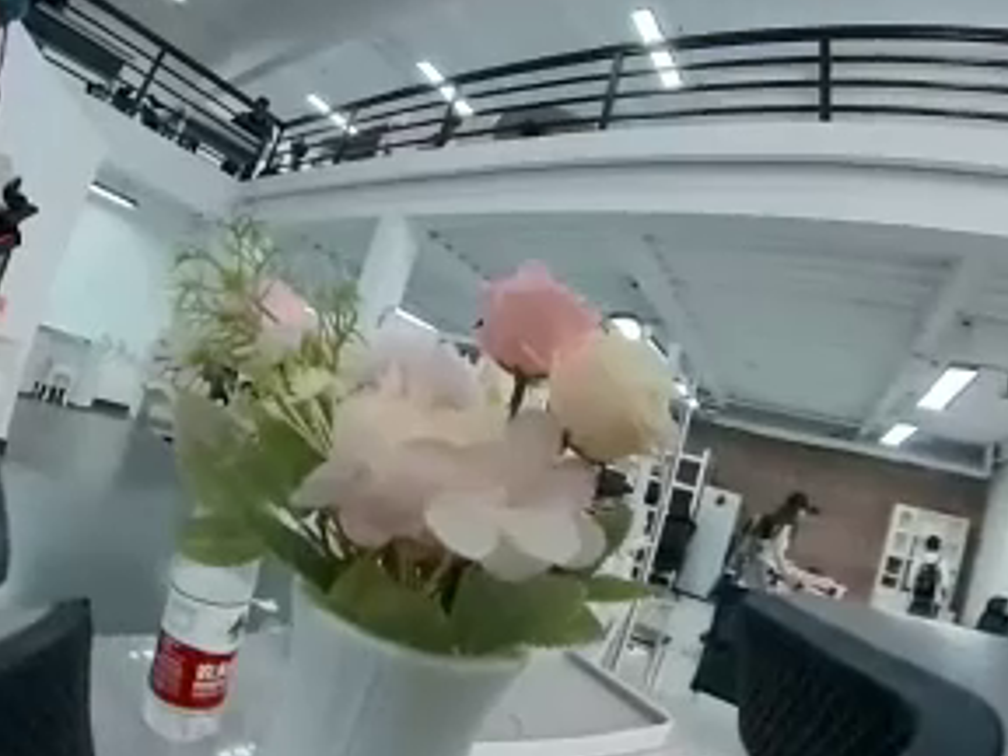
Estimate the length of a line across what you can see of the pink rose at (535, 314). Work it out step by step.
Real span ≈ 2.7 cm
Opposite edges: (491, 358), (561, 289)
Span in pixels = √((561 − 491)² + (358 − 289)²) = 98 px
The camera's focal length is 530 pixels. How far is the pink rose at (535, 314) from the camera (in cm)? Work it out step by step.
Depth = focal length × real span ÷ span in pixels = 530 × 2.7 ÷ 98 = 14.6 cm
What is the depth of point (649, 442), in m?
0.127
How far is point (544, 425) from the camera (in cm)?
12.8
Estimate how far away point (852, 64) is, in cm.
231.4
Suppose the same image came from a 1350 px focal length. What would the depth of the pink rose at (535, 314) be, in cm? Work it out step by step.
Depth = focal length × real span ÷ span in pixels = 1350 × 2.7 ÷ 98 = 37.2 cm
